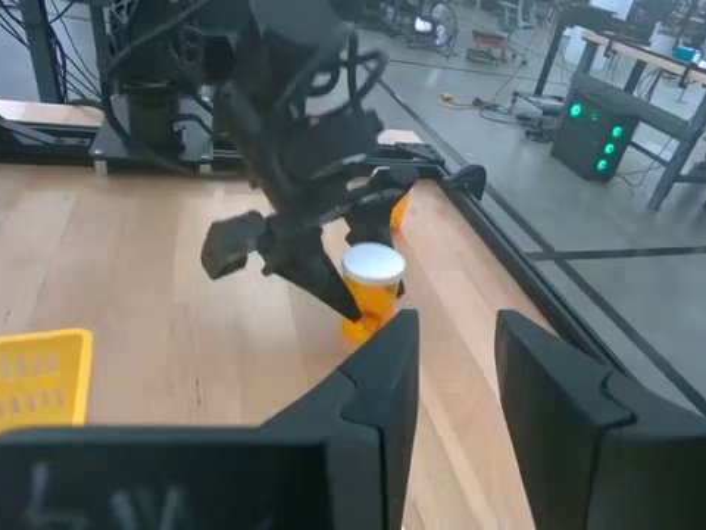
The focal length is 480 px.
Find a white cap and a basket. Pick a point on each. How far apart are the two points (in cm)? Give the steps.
White cap: pixel (372, 262), depth ≈ 34.3 cm
Basket: pixel (16, 377), depth ≈ 26.3 cm
Gap in the image plane ≈ 20.2 cm
Depth gap = 34.3 - 26.3 = 8.0 cm
Straight-line distance = √(gap in the image plane² + depth gap²) = √(20.2² + 8.0²) = 21.7 cm
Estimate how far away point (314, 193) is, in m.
0.336
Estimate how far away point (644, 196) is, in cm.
341.5
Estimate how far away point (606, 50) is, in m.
3.584
